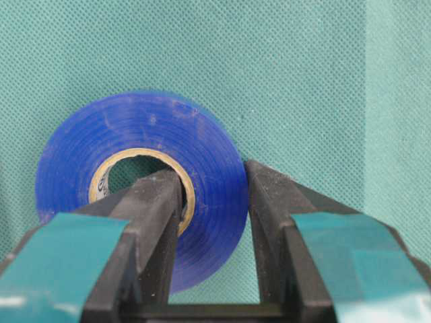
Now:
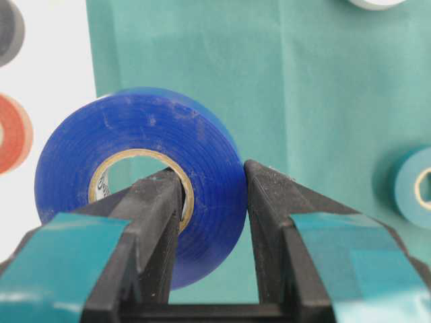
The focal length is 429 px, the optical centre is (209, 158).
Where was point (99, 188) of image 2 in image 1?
moved
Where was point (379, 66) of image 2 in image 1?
out of view
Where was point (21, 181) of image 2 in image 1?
out of view
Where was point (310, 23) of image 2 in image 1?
out of view
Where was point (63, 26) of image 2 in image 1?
out of view
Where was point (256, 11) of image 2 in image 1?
out of view
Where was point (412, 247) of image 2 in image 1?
moved
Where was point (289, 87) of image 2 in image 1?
[381, 66]
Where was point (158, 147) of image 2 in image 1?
moved
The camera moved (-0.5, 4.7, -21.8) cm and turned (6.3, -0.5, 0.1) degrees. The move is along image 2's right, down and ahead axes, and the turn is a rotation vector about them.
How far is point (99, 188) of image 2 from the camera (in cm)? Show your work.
Same point in image 1: it moved, so can't triangulate
Depth by eye ≈ 13.9 cm
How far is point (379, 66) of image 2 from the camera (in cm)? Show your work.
Same point in image 1: out of view, so can't triangulate
Depth by eye ≈ 37.8 cm
